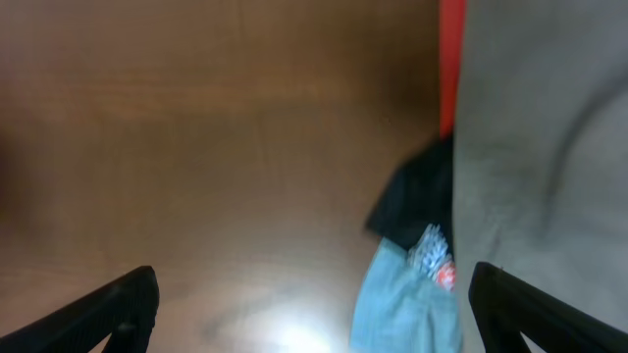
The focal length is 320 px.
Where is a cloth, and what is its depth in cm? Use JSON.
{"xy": [406, 323], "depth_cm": 26.9}
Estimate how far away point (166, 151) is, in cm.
33.4
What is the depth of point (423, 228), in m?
0.271
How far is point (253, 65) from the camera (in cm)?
32.4
